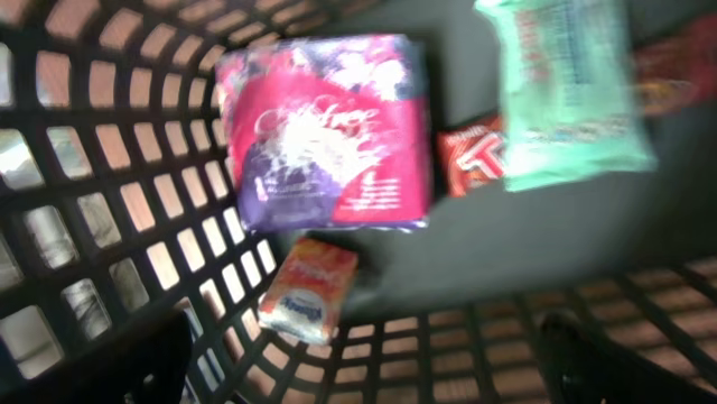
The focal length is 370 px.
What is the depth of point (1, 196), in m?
0.14
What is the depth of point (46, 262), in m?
0.15
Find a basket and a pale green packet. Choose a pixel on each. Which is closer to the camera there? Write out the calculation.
Basket: pixel (128, 246), depth ≈ 18.7 cm
Pale green packet: pixel (574, 125), depth ≈ 21.5 cm
Depths: 18.7 < 21.5
Closer to the camera: basket
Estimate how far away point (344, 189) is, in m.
0.23
